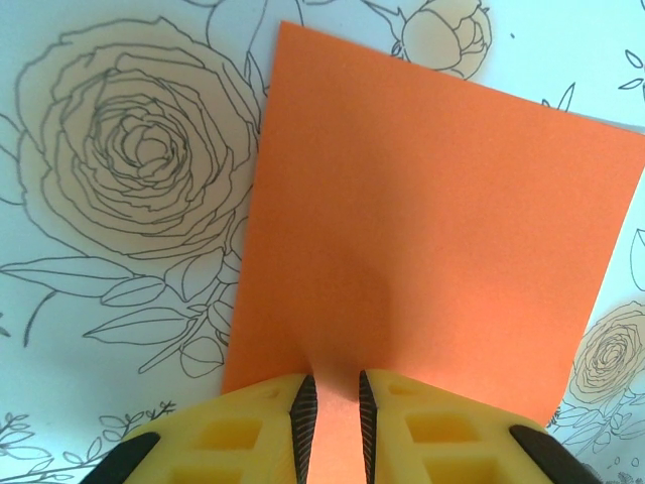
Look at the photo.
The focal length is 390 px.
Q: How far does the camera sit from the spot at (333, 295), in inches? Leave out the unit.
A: 3.3
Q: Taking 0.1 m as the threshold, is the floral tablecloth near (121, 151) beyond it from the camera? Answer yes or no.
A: No
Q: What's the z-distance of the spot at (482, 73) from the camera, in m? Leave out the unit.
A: 0.078
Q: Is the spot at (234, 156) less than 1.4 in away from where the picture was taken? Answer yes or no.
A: No
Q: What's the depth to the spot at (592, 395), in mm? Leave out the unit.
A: 132
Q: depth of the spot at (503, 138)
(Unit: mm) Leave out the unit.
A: 84
